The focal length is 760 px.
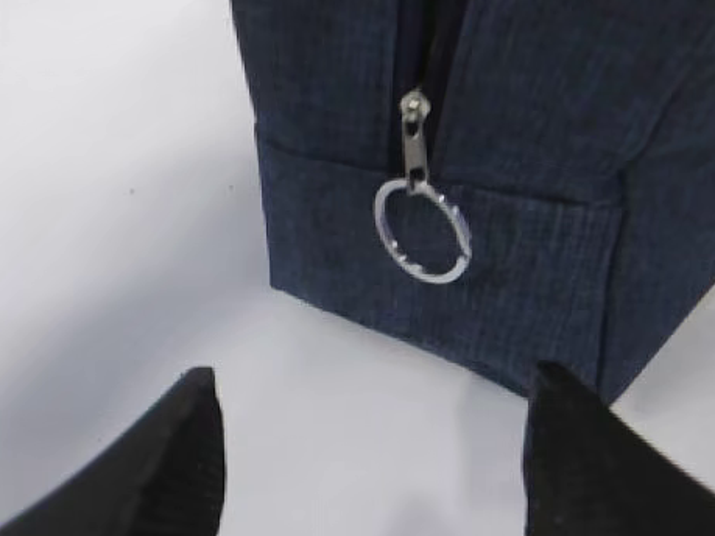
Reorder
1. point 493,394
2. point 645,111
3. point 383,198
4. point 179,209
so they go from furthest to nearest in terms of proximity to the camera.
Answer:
1. point 179,209
2. point 493,394
3. point 383,198
4. point 645,111

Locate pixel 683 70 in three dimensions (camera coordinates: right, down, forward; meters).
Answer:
(0.064, -0.039, 0.148)

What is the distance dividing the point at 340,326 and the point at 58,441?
0.334 feet

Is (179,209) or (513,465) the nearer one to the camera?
(513,465)

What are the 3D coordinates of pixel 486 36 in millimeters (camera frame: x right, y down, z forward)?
(26, -46, 152)

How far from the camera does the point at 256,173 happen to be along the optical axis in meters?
0.333

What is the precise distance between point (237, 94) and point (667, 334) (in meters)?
0.231

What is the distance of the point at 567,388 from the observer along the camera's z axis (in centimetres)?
10.6

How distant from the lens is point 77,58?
40.9 cm

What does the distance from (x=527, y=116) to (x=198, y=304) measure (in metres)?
0.165

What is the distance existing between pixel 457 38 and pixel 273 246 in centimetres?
10.6

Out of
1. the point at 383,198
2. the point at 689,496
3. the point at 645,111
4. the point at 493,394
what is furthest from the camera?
the point at 493,394

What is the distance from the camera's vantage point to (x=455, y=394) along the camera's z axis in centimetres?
25.1

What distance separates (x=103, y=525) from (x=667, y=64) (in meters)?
0.128

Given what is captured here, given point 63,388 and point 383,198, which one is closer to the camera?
point 383,198

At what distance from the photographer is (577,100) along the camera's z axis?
0.515 feet

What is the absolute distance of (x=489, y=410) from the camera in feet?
0.806

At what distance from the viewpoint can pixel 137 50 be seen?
40.6cm

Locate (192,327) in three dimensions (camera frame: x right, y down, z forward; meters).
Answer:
(-0.061, 0.022, 0.283)

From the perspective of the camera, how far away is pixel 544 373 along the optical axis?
0.113 m

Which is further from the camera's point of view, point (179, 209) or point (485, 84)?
point (179, 209)

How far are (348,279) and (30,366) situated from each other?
130 millimetres

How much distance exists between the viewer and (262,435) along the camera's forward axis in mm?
252
